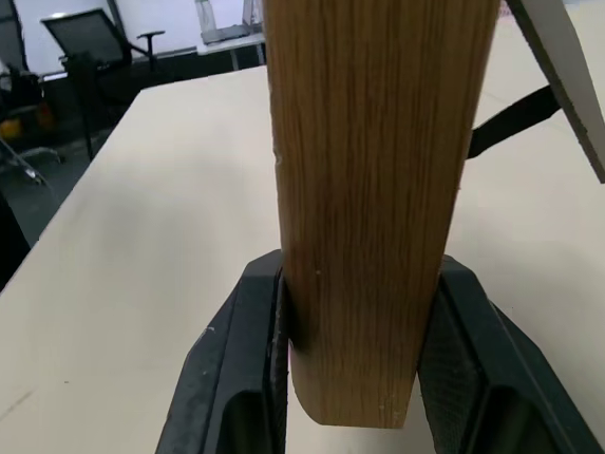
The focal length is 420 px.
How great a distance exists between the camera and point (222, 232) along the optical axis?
0.243 metres

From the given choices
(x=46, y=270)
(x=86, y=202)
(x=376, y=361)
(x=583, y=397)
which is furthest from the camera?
(x=86, y=202)

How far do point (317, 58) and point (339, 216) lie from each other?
0.94 inches

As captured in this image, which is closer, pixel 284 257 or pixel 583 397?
pixel 284 257

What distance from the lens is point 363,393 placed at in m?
0.091

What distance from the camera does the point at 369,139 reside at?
61mm

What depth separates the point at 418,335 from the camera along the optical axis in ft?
0.256

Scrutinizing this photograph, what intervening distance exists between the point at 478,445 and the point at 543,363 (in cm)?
1.6

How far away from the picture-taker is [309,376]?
8.9cm

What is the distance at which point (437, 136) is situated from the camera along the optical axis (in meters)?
0.060

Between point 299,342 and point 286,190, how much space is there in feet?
0.113

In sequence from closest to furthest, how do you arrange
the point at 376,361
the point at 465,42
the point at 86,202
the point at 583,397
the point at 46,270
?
the point at 465,42, the point at 376,361, the point at 583,397, the point at 46,270, the point at 86,202

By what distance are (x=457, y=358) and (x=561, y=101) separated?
0.055 meters

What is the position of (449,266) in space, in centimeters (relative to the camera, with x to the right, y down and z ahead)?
(2.8, 0.8, 7.9)

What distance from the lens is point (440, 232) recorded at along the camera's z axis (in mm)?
66

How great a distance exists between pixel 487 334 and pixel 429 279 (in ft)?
0.041

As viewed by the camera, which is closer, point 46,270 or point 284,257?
point 284,257

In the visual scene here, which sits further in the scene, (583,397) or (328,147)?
(583,397)

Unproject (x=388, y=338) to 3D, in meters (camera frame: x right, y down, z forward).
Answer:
(0.017, 0.021, 0.079)

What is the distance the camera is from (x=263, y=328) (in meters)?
0.065

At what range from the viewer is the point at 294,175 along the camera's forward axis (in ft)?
0.211

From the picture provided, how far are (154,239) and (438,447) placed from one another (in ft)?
0.703

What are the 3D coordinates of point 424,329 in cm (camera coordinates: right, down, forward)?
(2.3, 1.9, 7.7)
